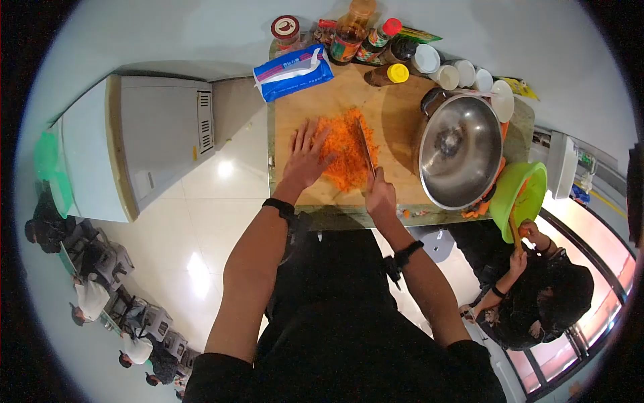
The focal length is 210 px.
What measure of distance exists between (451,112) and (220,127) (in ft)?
4.221

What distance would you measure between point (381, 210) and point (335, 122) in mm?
257

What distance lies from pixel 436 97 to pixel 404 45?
0.499 ft

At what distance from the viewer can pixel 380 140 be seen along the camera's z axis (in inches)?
22.20

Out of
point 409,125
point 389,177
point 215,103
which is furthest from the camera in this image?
point 215,103

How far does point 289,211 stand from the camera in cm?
42.3

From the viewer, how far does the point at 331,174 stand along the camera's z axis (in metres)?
0.561

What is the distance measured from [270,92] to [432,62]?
425mm

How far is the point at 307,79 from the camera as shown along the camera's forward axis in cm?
40.5

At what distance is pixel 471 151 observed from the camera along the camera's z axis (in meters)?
0.565

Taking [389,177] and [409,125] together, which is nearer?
[409,125]

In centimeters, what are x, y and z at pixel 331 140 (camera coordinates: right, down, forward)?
(0.9, -14.4, 51.9)

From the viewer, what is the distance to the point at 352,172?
581 mm

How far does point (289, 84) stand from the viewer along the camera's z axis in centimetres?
40.4

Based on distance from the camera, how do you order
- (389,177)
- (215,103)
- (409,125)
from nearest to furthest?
(409,125) < (389,177) < (215,103)

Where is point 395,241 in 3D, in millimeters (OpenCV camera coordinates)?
(157, 105, 455)

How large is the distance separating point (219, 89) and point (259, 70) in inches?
36.47

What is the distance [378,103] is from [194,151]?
0.974 meters

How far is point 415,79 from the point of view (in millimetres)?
490

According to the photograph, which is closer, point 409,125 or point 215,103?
point 409,125

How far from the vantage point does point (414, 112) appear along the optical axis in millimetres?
528

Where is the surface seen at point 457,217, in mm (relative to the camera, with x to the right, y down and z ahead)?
(552, 93, 757)
